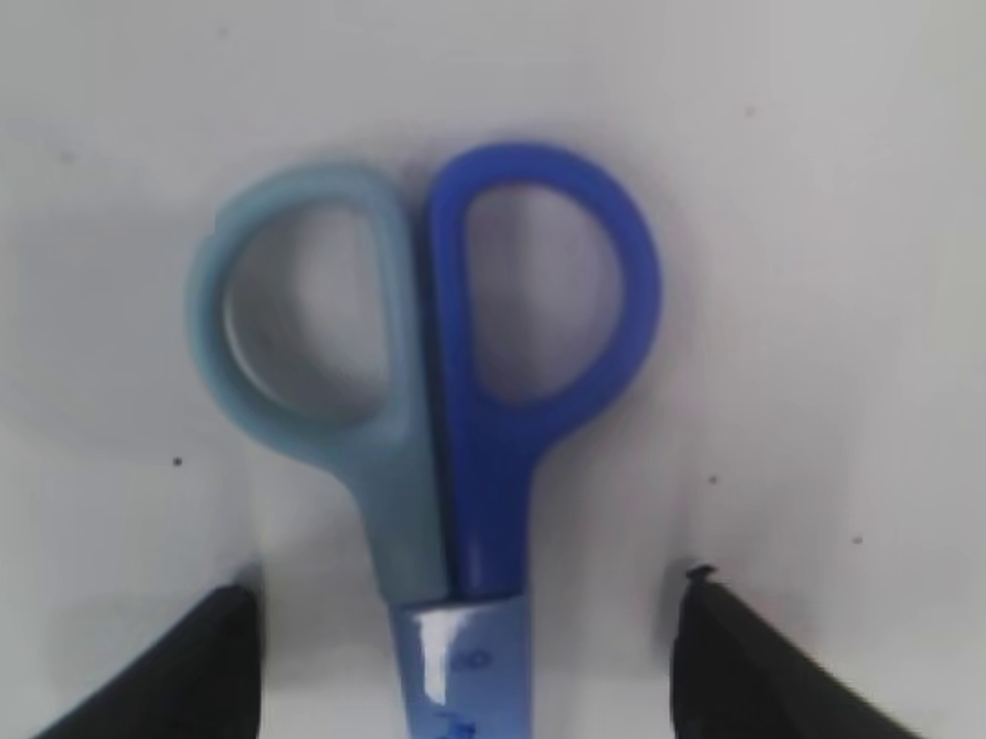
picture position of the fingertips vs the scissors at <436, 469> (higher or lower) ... lower
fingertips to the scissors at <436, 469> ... 1.1 in
